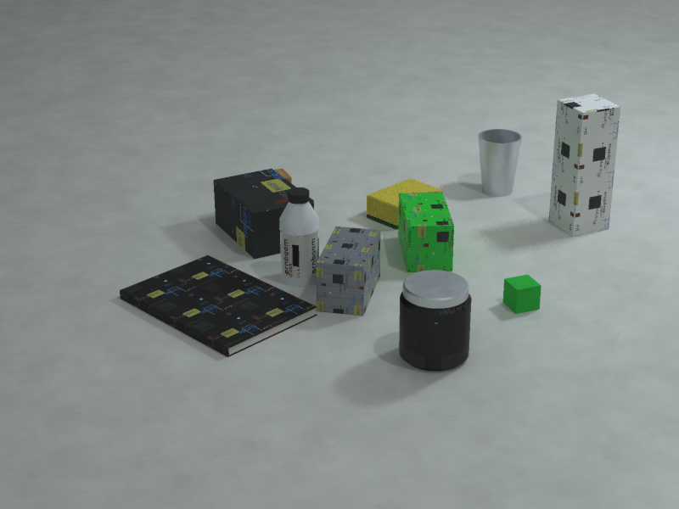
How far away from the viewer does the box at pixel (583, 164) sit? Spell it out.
one hundred eighty-eight centimetres
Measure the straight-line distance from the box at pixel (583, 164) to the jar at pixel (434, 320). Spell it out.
forty-eight centimetres
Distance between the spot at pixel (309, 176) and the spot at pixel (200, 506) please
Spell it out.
ninety-three centimetres
